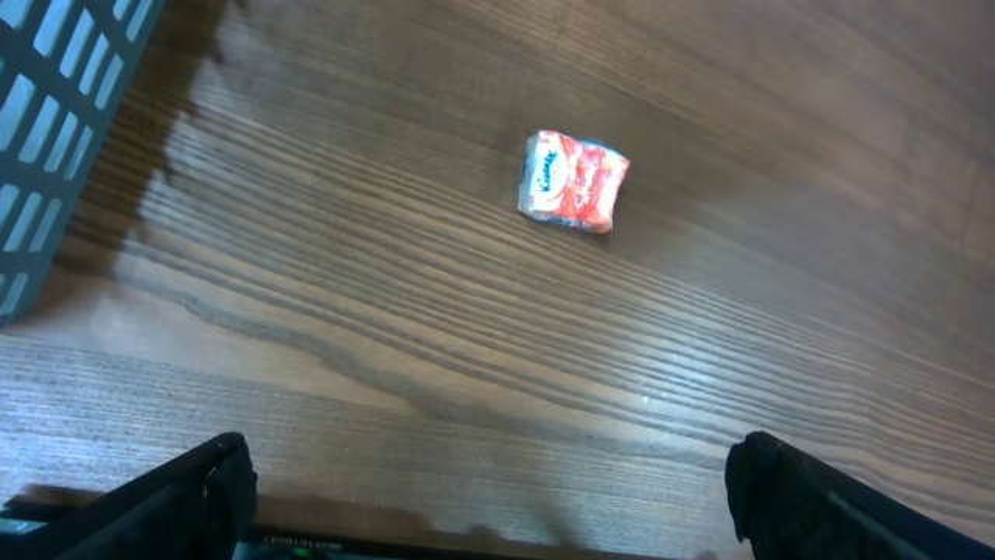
TCP lateral offset to the package (meters; positive means right): 0.052
end effector to the package axial (meters): 0.262
